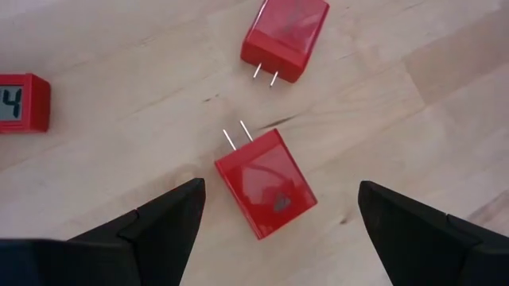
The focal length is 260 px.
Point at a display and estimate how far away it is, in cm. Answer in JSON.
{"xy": [22, 101], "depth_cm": 15.4}
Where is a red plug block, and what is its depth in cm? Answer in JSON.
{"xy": [265, 183], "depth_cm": 15.9}
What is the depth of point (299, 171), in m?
0.163
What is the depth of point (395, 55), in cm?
21.9
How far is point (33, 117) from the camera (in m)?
0.155
